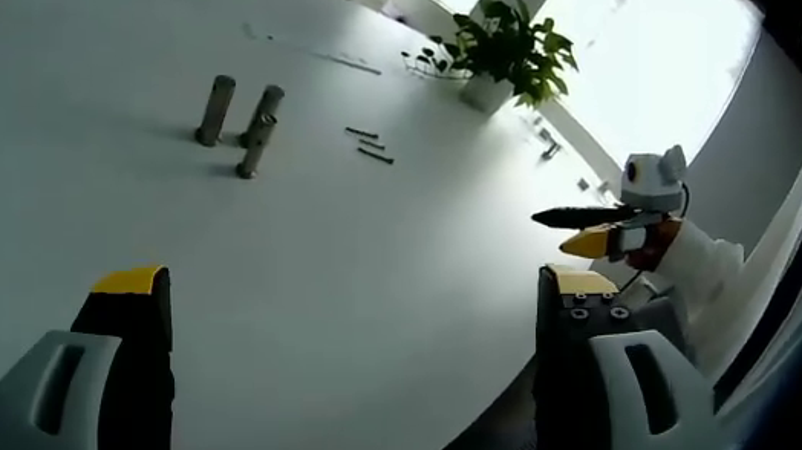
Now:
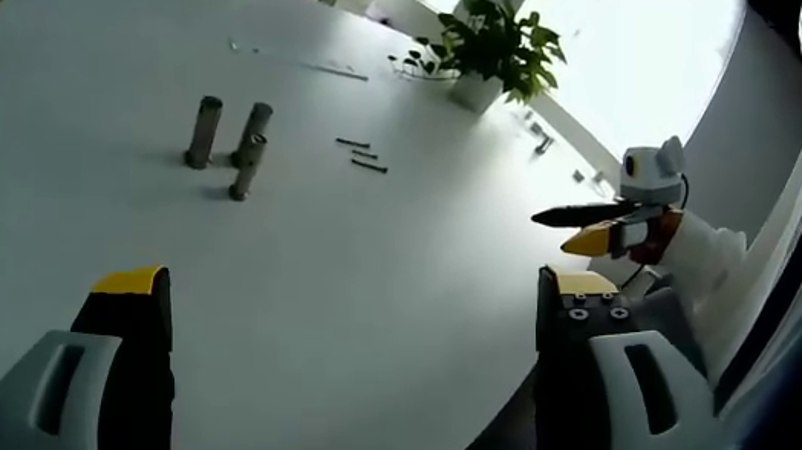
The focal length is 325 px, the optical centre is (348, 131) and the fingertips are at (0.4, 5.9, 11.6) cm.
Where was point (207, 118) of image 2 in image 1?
[219, 96]
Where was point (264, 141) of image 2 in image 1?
[274, 121]
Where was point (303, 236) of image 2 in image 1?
[307, 219]
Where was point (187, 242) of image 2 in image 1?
[191, 221]
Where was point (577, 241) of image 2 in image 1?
[576, 242]
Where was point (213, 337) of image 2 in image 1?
[211, 314]
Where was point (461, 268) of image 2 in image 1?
[462, 267]
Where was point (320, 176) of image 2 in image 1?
[328, 163]
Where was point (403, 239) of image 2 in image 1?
[405, 231]
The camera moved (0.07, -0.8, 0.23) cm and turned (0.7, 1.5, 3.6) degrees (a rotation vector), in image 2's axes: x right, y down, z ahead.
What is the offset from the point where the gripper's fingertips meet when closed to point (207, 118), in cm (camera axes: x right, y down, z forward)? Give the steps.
Match in image 1: (219, 96)
Lens distortion: small
Without the rotation = (219, 96) rotated by (-0.7, -1.5, -3.6) degrees = (207, 108)
Parallax in y = 108 − 118 = -10 px
Pixels from centre = 108 − 131 = -23 px
Depth = (focal length × move down − pixels from centre × move ahead) ÷ parallax = (325 × (-0.8) − (-23) × 0.23) ÷ (-10) = (-260 − (-5.29)) ÷ (-10) = -254.71 ÷ (-10) = 25.5 cm
Right of the camera ≈ -11.9 cm
Down from the camera ≈ -1.1 cm
From the fingertips = (right, down, depth) − fingertips = (-11.9, -1.1, 25.5) − (0.4, 5.9, 11.6) = (-12.3, -7.0, 13.9) cm
Between the fingers? no
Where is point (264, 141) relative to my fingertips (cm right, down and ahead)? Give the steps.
Match in image 1: (274, 121)
Lens distortion: small
Without the rotation = (274, 121) rotated by (-0.7, -1.5, -3.6) degrees = (265, 130)
Parallax in y = 130 − 141 = -11 px
Pixels from centre = 130 − 131 = -1 px
Depth = (focal length × move down − pixels from centre × move ahead) ÷ parallax = (325 × (-0.8) − (-1) × 0.23) ÷ (-11) = (-260 − (-0.23)) ÷ (-11) = -259.77 ÷ (-11) = 23.6 cm
Right of the camera ≈ -6.3 cm
Down from the camera ≈ 0.8 cm
From the fingertips = (right, down, depth) − fingertips = (-6.3, 0.8, 23.6) − (0.4, 5.9, 11.6) = (-6.7, -5.1, 12.0) cm
Between the fingers? no
